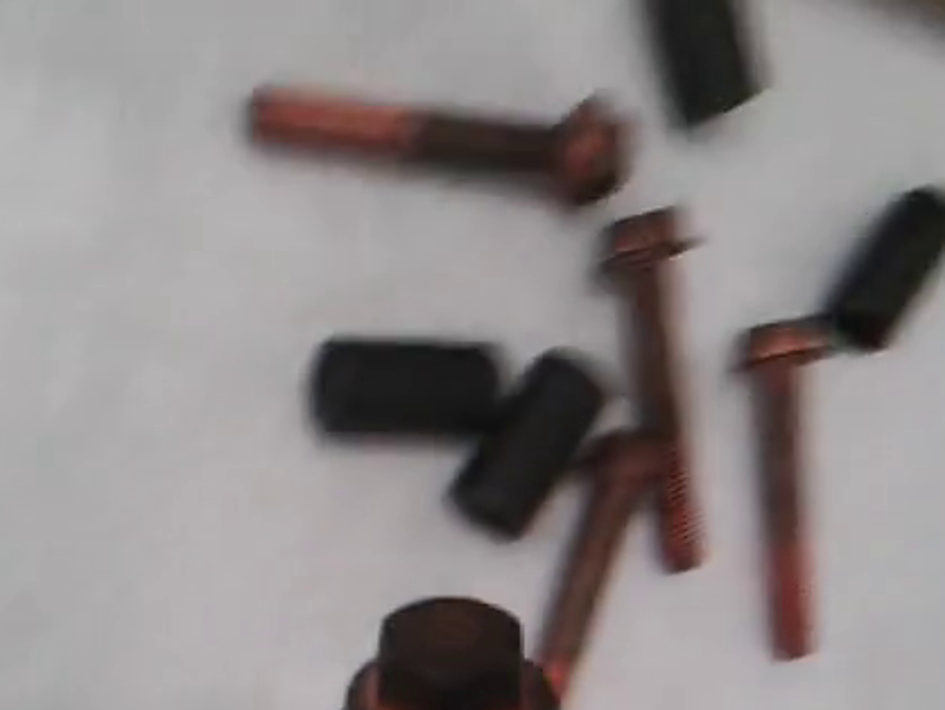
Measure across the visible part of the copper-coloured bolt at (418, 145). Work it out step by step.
Real span ≈ 6.0 cm
Edge pixels: (266, 141), (625, 152)
Apparent span = sqrt((625 - 266)^2 + (152 - 141)^2) = 359 px
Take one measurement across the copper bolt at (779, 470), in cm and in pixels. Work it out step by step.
Real span ≈ 6.1 cm
Edge pixels: (770, 617), (788, 324)
Apparent span = sqrt((788 - 770)^2 + (617 - 324)^2) = 294 px
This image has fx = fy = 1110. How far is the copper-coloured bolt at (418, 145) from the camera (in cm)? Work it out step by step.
Distance = focal length * real span / apparent span = 1110 * 6.0 / 359 = 18.6 cm
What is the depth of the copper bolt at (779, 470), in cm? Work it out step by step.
Distance = focal length * real span / apparent span = 1110 * 6.1 / 294 = 23.0 cm
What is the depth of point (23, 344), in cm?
17.5
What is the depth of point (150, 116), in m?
0.178
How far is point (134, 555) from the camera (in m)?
0.184
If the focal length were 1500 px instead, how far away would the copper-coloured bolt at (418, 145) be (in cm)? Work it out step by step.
Distance = focal length * real span / apparent span = 1500 * 6.0 / 359 = 25.1 cm
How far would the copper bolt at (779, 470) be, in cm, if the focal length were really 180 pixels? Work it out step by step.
Distance = focal length * real span / apparent span = 180 * 6.1 / 294 = 3.7 cm
